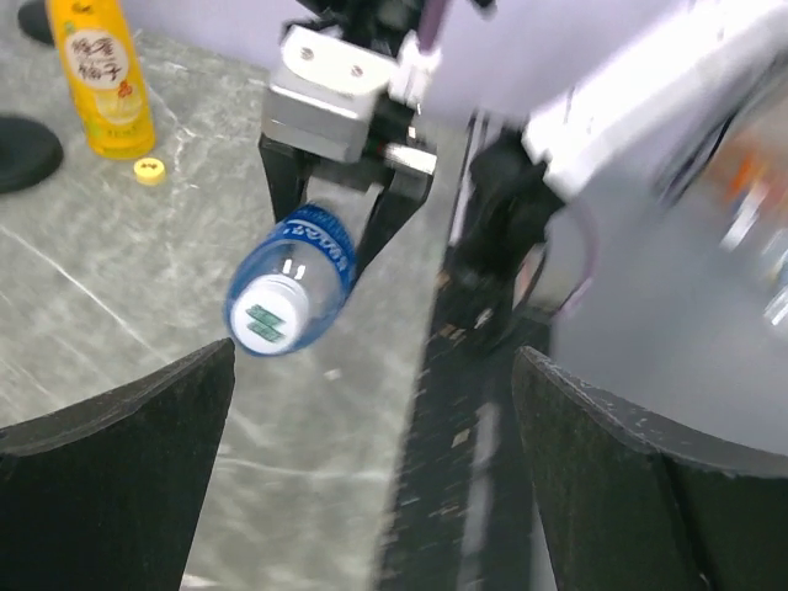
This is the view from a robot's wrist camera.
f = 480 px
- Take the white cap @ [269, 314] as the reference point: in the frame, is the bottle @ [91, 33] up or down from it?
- up
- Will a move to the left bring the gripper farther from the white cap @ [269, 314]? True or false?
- false
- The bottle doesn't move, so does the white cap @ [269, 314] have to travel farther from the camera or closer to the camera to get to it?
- farther
